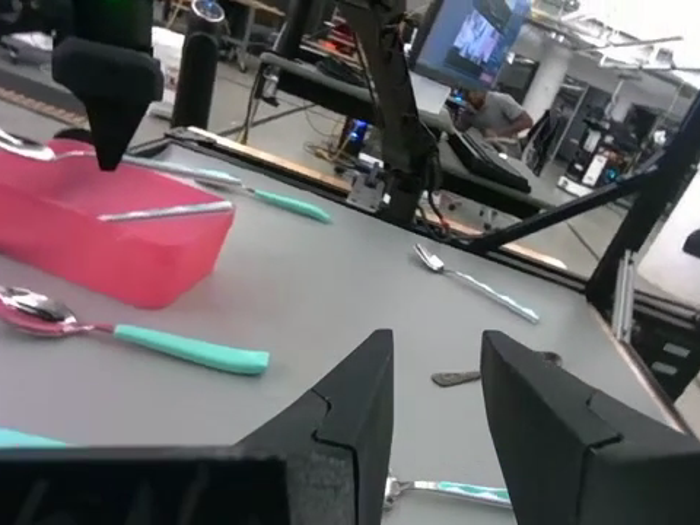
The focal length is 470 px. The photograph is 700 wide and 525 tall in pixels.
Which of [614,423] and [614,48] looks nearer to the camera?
[614,423]

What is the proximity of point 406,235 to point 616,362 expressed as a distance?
0.349 meters

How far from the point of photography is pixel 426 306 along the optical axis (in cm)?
55.6

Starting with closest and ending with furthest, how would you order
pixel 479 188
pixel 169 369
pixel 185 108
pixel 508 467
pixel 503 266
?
pixel 508 467, pixel 169 369, pixel 503 266, pixel 479 188, pixel 185 108

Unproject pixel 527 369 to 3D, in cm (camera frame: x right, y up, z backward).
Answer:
(3.1, -1.9, -8.0)

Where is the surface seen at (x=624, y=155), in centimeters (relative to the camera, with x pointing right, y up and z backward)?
(275.0, 107.4, -446.0)

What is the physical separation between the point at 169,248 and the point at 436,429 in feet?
0.824

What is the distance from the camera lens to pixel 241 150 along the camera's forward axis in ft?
2.717

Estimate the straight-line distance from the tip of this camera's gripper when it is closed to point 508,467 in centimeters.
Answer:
3.1

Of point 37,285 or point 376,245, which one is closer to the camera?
point 37,285

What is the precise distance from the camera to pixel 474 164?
3.630 feet

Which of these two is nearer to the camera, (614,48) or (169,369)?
(169,369)

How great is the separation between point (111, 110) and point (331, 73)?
0.813 metres

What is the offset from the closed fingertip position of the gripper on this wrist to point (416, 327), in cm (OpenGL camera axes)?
(5.2, -5.0, -40.0)

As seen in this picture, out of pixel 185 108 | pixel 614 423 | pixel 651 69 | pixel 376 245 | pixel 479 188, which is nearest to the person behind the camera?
pixel 614 423

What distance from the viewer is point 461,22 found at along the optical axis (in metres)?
1.040

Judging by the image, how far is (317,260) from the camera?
57.5cm

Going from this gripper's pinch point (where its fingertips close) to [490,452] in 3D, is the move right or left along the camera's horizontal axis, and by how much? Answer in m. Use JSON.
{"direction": "right", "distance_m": 0.092}

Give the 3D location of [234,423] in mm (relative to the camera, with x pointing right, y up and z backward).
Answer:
(-76, -107, -321)

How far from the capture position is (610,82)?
14.563ft

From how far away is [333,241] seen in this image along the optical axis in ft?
2.103

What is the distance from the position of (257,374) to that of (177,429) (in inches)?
3.05

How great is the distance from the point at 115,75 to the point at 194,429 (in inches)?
9.18

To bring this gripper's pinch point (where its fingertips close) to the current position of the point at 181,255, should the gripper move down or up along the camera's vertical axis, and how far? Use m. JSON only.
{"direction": "up", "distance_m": 0.025}

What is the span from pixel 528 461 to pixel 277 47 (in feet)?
3.973

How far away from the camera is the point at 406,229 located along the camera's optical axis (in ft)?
2.505

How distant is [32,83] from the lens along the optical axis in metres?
3.669
